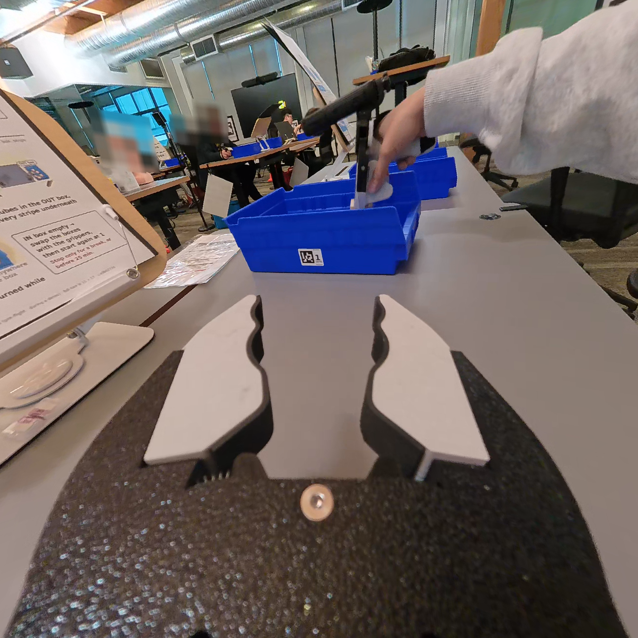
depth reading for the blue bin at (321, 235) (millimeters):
397
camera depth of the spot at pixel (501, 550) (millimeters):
43
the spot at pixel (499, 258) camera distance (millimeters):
389
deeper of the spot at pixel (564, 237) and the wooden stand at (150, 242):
spot at pixel (564, 237)
